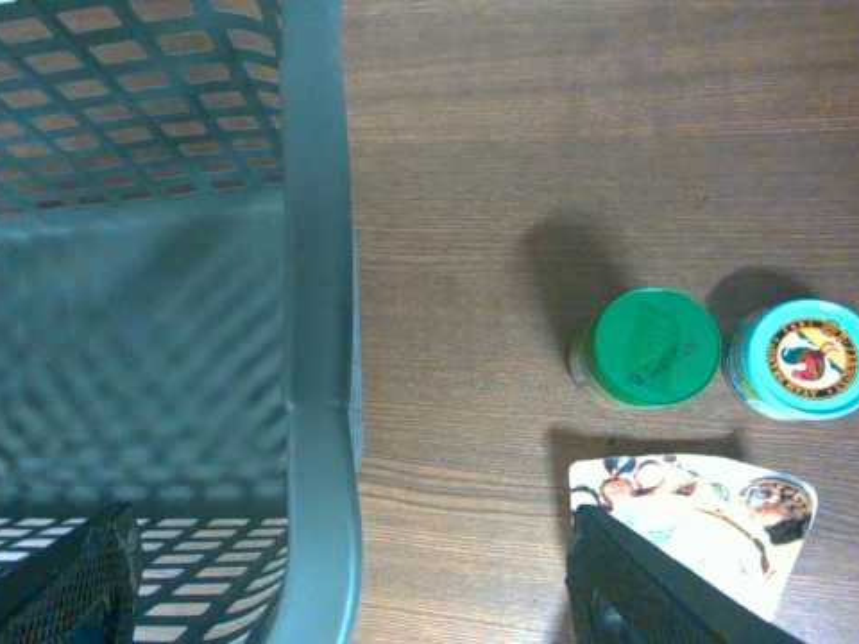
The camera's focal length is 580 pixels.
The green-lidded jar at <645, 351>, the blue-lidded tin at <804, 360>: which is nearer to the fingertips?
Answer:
green-lidded jar
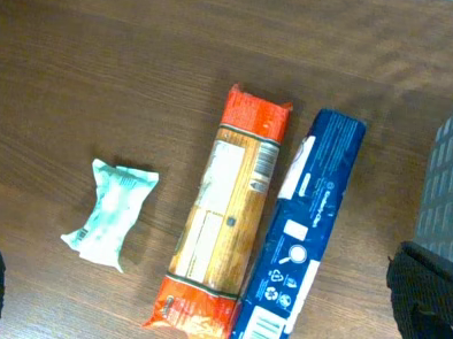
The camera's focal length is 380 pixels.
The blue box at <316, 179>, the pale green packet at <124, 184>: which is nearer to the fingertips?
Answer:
blue box
